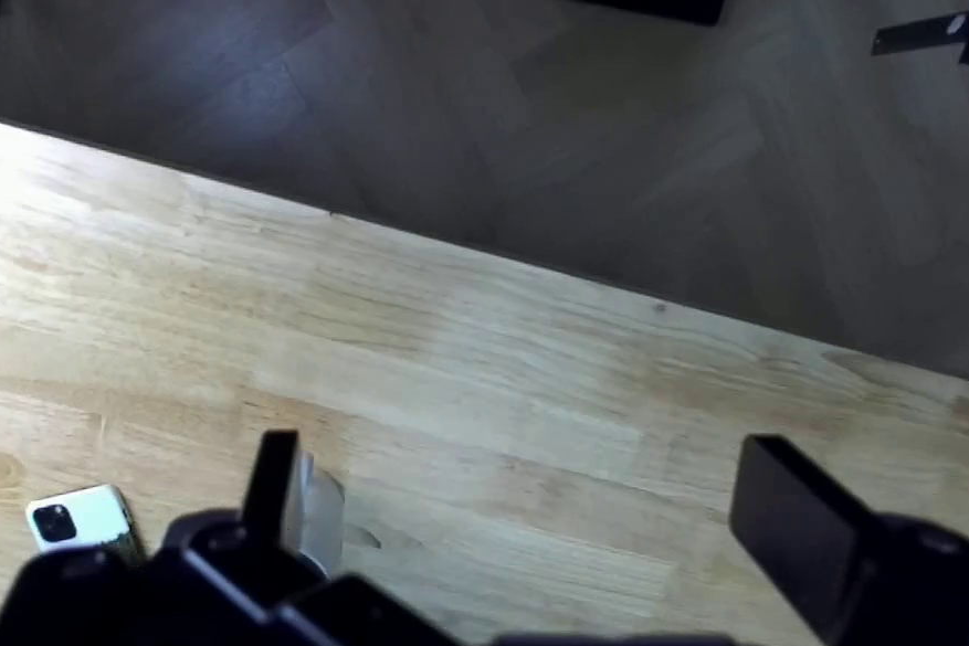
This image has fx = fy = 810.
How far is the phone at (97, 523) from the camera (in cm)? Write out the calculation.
Actual size ~ 8.2 cm
Edges: (28, 523), (135, 523)
Size in pixels = 135 - 28 = 107 px
Distance from the camera = focal length * actual size / size in pixels = 810 * 8.2 / 107 = 62.1 cm
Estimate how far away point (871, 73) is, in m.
1.14
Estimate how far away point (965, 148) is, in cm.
116.1
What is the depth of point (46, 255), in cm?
56.4
